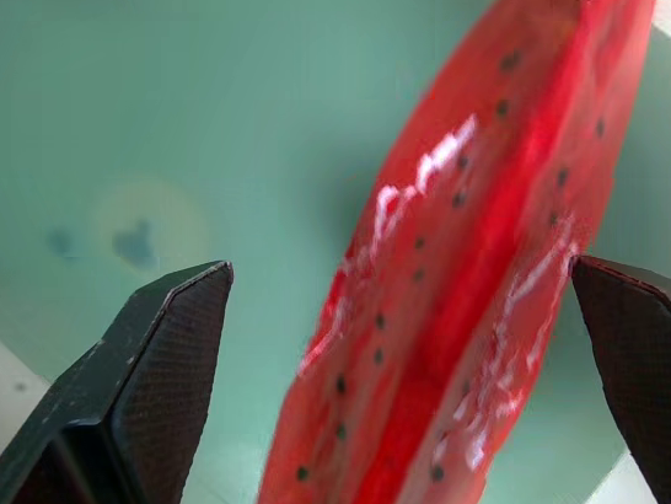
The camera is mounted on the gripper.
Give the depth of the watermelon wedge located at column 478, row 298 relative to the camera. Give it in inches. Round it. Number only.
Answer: 3
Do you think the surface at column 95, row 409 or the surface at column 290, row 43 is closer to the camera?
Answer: surface at column 95, row 409
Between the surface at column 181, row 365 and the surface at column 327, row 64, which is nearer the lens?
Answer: surface at column 181, row 365
